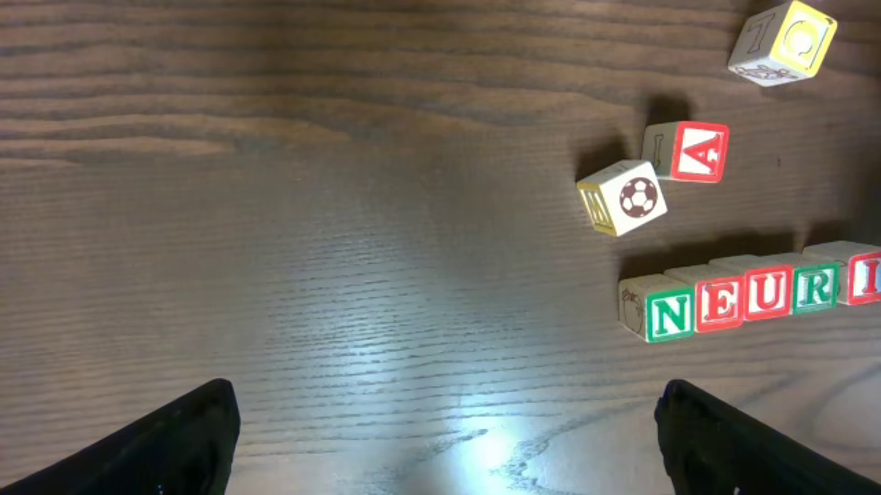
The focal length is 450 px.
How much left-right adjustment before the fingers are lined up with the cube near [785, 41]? right by 176 millimetres
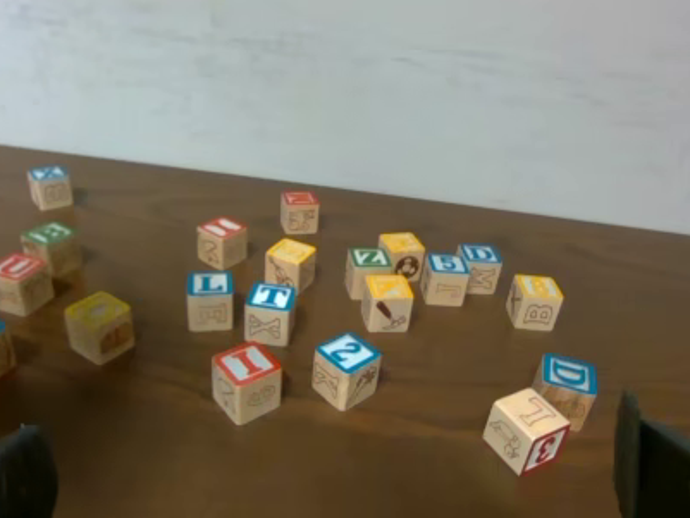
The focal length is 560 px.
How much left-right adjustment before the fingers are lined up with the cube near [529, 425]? right by 105 millimetres
